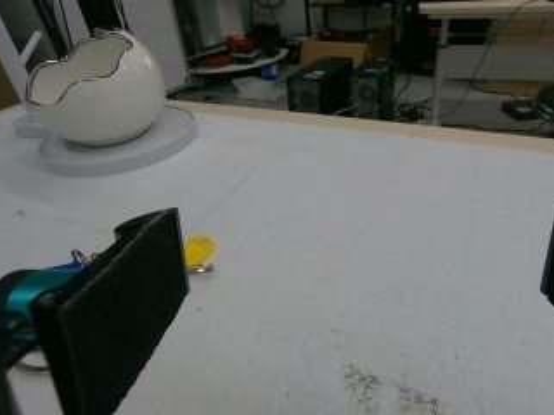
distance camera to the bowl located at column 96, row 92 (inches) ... 13.7
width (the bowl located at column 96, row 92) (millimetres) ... 125
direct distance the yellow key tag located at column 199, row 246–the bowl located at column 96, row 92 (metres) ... 0.199
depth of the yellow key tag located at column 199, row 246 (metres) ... 0.271
